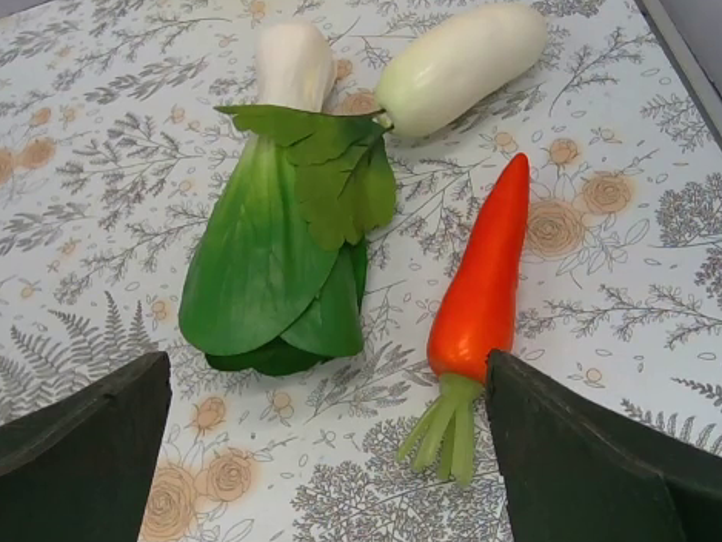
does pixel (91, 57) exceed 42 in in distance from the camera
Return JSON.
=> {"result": false}
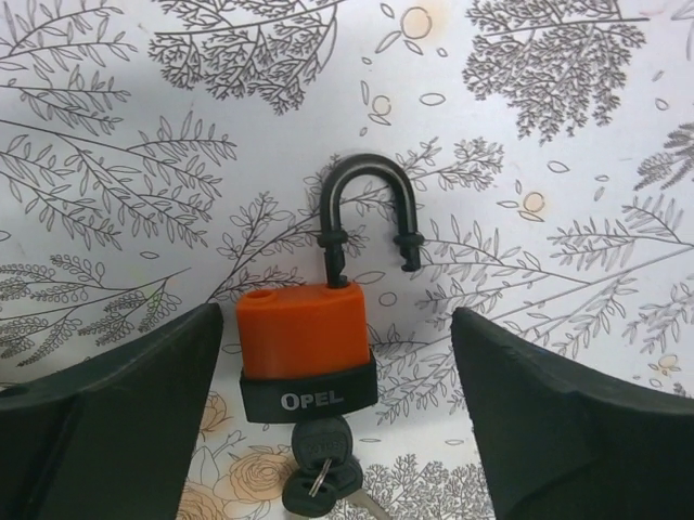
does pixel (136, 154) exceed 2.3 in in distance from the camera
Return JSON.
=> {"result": true}
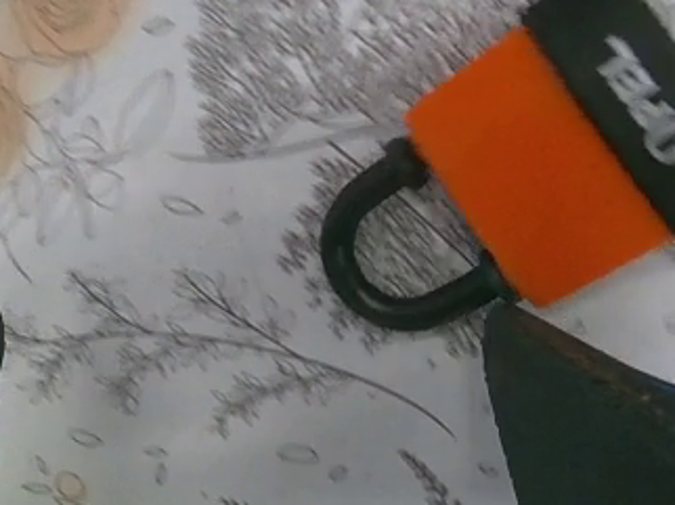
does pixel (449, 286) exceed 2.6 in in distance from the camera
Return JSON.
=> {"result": true}
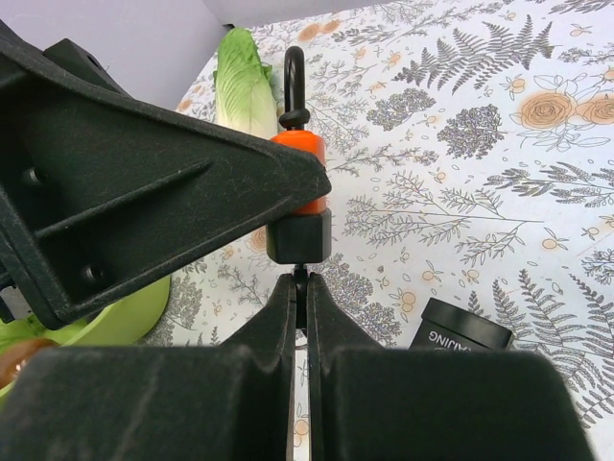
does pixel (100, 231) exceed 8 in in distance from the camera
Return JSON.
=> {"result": false}
